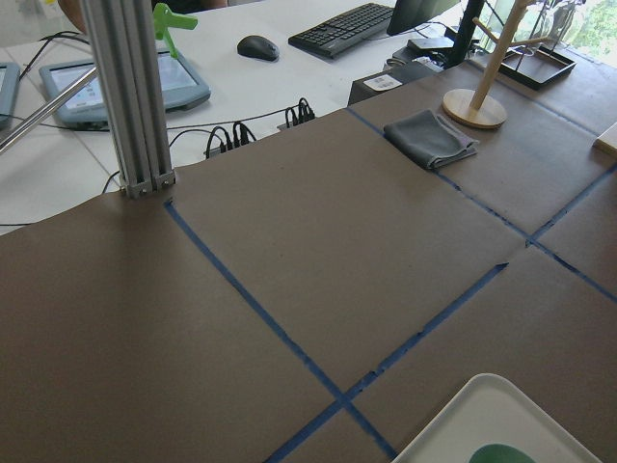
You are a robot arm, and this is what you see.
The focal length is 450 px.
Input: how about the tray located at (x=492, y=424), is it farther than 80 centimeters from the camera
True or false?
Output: false
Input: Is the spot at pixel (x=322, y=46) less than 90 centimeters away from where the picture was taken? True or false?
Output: false
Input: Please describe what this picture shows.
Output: The picture shows a brown tabletop with a folded grey cloth, a wooden stand and part of a pale tray holding something green, beside a white desk with a keyboard, a mouse and cables.
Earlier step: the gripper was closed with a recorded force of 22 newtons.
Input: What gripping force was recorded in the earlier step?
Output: The recorded gripping force was 22 newtons.
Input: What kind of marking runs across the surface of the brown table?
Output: Crossing lines of blue tape
